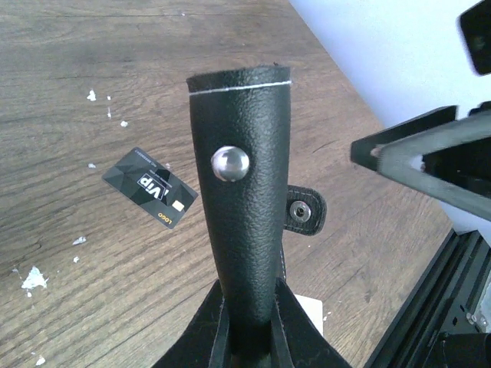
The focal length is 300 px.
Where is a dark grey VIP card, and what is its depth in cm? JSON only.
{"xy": [139, 176], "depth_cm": 31.0}
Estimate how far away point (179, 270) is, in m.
0.29
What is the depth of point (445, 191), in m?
0.15
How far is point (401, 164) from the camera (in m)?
0.16
